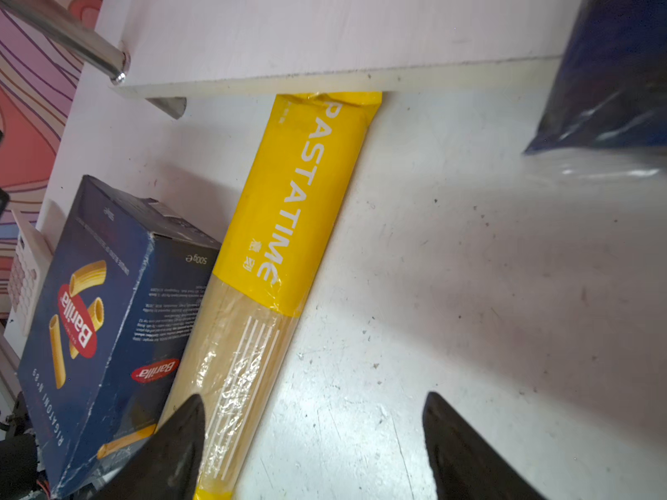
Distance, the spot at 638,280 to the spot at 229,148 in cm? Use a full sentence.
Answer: The estimated distance from the spot at 229,148 to the spot at 638,280 is 29.2cm.
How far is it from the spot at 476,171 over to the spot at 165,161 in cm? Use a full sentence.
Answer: Taking depth into account, the spot at 476,171 and the spot at 165,161 are 31.1cm apart.
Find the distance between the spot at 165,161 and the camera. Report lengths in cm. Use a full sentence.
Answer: The spot at 165,161 appears at a camera distance of 30.5cm.
